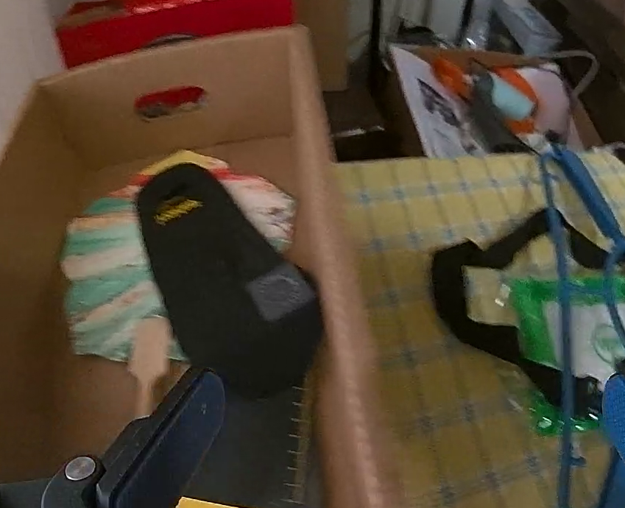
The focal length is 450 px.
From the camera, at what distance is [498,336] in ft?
0.900

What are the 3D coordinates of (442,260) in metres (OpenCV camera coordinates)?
(0.089, 0.004, 0.305)

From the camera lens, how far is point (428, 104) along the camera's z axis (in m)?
0.659

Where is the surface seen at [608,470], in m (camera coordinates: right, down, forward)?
(0.180, 0.143, 0.220)

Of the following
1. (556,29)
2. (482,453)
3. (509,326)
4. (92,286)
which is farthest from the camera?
(556,29)

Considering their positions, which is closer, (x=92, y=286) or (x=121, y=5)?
(x=92, y=286)

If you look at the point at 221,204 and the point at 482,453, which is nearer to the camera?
the point at 482,453

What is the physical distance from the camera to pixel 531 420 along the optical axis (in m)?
0.258

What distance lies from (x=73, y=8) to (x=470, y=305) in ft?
2.082

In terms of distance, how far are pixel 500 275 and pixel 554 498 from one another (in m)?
0.173

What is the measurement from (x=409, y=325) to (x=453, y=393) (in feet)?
0.187

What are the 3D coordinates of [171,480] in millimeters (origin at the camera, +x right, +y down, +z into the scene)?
(-32, 46, 84)

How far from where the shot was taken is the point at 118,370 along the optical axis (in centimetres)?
28.6

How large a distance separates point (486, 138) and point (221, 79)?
1.554 ft

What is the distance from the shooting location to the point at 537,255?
33.4 centimetres

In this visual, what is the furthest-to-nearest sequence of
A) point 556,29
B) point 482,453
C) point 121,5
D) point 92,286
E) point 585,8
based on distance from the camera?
point 556,29
point 585,8
point 121,5
point 92,286
point 482,453

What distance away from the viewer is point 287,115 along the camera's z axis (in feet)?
1.293

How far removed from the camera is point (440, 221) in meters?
0.356

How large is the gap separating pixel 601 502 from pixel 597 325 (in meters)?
0.132

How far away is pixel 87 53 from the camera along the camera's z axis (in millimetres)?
512

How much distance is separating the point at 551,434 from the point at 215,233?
10.88 inches

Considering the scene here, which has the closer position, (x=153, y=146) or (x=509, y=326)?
(x=509, y=326)

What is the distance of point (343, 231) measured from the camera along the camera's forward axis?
0.687 feet
